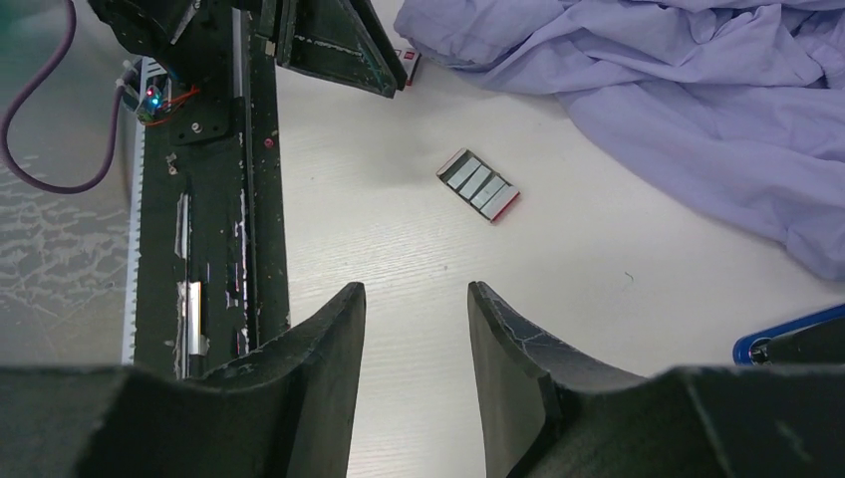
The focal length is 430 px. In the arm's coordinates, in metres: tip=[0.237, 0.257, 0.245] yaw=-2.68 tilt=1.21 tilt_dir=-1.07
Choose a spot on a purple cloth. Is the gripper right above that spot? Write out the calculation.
Purple cloth: pixel (697, 84)
Going straight down, the gripper lands at: (449, 346)
Error right in the image ≈ 0.231 m
Error up in the image ≈ 0.225 m
Image right, in the arm's axes = (cos(yaw), sin(yaw)) = (cos(-2.68), sin(-2.68)) = (-0.895, -0.445)
Image up, in the arm's axes = (-sin(yaw), cos(yaw)) = (0.445, -0.895)
Move = error right × image right + error up × image up = 0.231 × (-0.895, -0.445) + 0.225 × (0.445, -0.895) = (-0.107, -0.304) m
Target = tip + move = (0.237, 0.257) + (-0.107, -0.304) = (0.130, -0.047) m
Distance to move = √((-0.107)² + (-0.304)²) = 0.322 m
Lined up (within 0.02 m)? 0.322 ≥ 0.02, so no
